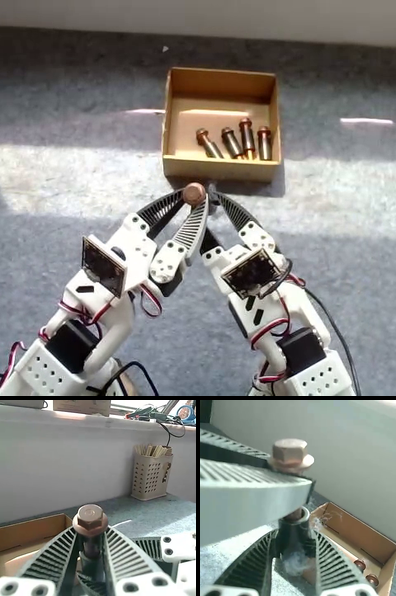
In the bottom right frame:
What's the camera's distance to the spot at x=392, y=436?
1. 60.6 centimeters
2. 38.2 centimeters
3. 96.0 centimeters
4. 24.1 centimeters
2.
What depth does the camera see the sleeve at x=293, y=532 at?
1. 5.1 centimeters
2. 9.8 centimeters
2.
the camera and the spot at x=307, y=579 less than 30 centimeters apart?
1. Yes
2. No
1.
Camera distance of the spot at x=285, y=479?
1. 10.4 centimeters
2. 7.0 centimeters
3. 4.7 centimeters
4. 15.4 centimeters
2.
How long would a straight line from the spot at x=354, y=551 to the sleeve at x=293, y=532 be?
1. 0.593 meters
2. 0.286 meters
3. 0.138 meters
2.
